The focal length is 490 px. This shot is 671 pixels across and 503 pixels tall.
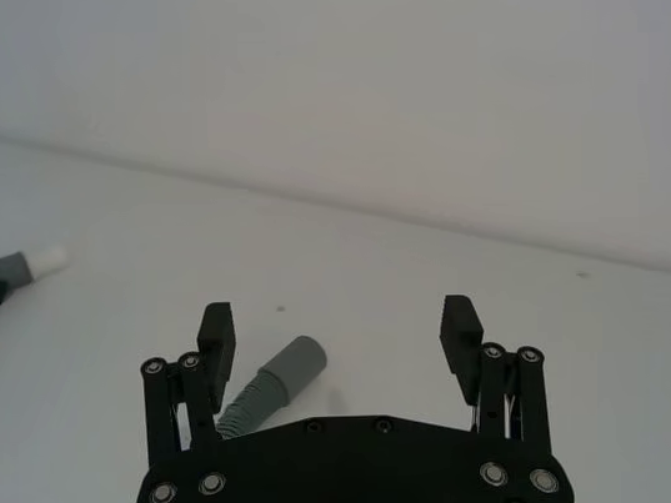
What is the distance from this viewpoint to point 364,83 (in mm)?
443

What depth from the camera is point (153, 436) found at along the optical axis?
0.427ft

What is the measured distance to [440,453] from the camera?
0.108 metres

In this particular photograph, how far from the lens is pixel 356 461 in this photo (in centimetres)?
10.7

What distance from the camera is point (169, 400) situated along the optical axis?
0.462 ft

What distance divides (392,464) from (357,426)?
0.043ft

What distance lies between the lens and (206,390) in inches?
5.72

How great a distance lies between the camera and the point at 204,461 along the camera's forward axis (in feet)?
0.353

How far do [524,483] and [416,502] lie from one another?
2.3 centimetres

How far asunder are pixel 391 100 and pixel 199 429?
1.231 feet

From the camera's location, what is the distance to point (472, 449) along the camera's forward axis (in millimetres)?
109

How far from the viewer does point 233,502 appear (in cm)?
9.8

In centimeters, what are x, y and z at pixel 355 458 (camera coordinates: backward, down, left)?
(-10.7, 4.5, -0.4)

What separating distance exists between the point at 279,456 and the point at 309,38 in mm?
398

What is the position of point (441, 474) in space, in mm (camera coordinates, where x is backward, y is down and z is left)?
(-103, 47, -22)

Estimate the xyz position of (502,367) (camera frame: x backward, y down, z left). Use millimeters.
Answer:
(-152, 36, -51)
